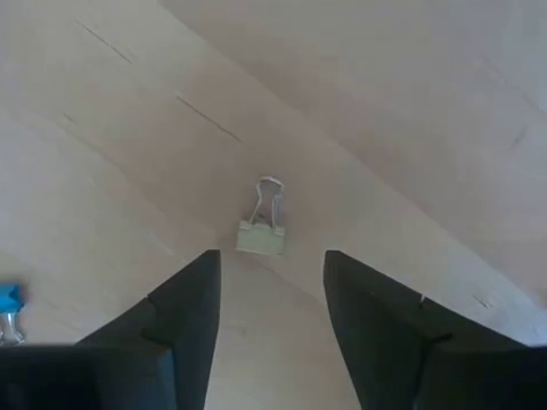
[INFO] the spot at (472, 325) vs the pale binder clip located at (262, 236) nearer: The spot at (472, 325).
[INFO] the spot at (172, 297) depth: 7 cm.
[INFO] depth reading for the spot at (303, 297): 13 cm.
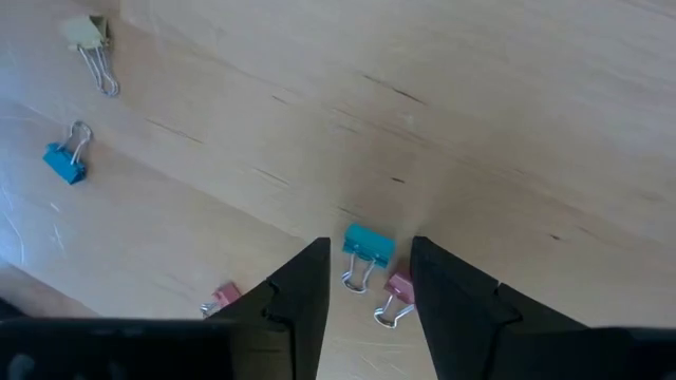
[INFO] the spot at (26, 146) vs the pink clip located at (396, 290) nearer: The pink clip located at (396, 290).
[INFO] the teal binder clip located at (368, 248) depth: 10 cm.
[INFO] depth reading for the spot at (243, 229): 11 cm.
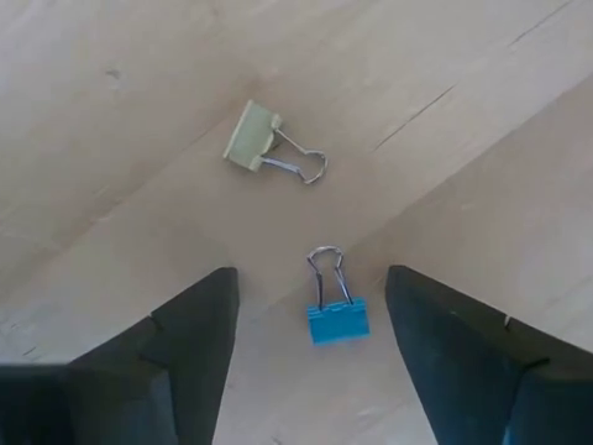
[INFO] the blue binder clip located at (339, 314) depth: 10 cm.
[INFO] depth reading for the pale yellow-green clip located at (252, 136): 9 cm.
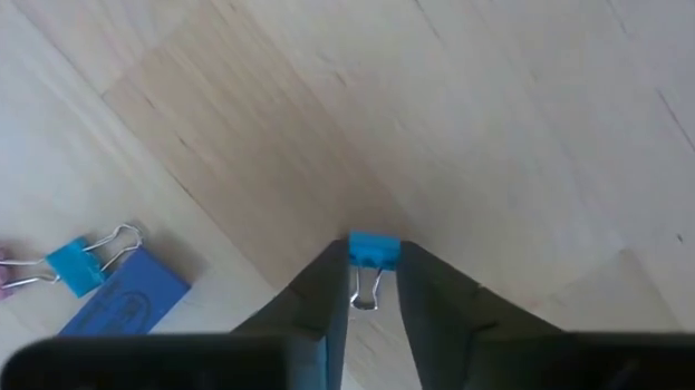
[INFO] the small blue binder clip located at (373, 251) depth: 10 cm.
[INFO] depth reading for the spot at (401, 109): 10 cm.
